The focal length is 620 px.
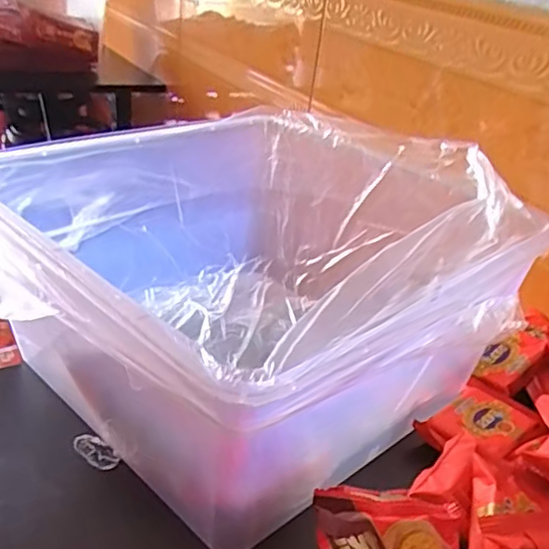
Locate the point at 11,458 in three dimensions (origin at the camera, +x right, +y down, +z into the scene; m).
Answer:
(-0.167, 0.117, 0.378)

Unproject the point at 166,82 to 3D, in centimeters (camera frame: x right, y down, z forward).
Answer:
(-21.7, -37.3, 129.0)

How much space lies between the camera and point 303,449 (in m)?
0.312

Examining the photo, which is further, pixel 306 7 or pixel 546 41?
pixel 306 7

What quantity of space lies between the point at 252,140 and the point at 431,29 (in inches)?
8.76

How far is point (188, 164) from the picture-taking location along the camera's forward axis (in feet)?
1.810

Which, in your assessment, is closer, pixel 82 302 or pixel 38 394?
pixel 82 302

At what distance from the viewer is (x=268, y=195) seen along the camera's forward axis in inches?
23.54

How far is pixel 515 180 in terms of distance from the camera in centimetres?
58.2

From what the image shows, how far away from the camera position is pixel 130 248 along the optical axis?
0.528m

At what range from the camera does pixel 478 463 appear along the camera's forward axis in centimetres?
34.6

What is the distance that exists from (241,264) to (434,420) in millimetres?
255

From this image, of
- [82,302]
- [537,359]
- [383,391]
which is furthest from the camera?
[537,359]

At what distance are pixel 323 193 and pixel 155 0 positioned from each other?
1155 mm

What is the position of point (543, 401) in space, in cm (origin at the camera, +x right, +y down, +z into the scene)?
(19.3, 9.2, 43.9)

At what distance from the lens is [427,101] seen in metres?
0.669

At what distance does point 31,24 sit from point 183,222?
0.822 m

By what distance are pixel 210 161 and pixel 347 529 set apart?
1.191 ft

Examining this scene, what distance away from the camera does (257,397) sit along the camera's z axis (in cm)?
23.4

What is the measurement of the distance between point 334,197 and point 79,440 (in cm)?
29.5

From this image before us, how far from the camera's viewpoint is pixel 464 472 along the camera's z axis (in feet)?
1.140

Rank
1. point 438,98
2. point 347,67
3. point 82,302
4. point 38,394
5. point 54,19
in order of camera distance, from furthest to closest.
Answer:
point 54,19 > point 347,67 > point 438,98 > point 38,394 > point 82,302

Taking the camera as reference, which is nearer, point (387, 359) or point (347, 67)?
point (387, 359)
